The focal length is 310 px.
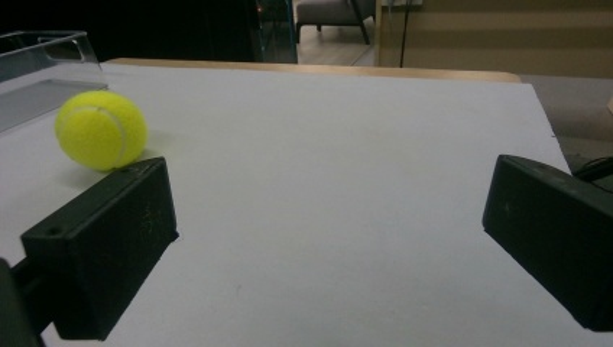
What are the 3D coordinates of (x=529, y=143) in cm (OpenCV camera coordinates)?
(18.9, -2.6, 26.2)

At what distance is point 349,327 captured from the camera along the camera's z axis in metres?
0.149

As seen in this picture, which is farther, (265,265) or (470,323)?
(265,265)

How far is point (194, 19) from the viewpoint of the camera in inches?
49.29

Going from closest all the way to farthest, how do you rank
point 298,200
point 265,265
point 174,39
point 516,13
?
point 265,265 → point 298,200 → point 516,13 → point 174,39

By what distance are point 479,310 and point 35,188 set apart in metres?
0.334

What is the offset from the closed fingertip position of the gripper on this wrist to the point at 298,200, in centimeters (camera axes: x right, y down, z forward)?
(-1.4, 1.0, 11.3)

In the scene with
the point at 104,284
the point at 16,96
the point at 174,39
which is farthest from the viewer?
the point at 174,39

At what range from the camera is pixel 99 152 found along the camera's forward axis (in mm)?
246

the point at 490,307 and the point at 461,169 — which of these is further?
the point at 461,169

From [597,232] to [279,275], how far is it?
0.143 metres

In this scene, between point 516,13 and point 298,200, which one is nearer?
point 298,200

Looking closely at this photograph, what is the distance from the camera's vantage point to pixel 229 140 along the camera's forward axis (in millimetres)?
300

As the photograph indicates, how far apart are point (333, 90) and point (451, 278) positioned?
0.263 m

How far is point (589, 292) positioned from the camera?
64mm

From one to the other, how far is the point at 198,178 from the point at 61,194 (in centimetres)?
11.1

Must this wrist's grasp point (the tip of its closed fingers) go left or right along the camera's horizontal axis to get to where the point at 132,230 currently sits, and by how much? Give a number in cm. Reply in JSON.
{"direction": "left", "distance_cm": 4.8}

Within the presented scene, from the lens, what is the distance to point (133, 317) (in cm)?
16.1

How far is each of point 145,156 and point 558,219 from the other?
0.301 metres

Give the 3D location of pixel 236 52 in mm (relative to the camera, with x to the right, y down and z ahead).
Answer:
(-316, -559, 1439)

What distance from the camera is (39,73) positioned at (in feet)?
1.194

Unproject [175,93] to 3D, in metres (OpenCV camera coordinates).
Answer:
(-0.173, -0.108, 0.417)

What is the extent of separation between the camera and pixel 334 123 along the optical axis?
31.2cm

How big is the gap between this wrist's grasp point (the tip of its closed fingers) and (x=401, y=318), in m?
0.081

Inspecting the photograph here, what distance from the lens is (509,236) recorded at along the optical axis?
82 mm

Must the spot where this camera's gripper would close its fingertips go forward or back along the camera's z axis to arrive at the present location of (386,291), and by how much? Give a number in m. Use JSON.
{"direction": "forward", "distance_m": 0.050}

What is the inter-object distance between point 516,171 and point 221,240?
6.56 inches
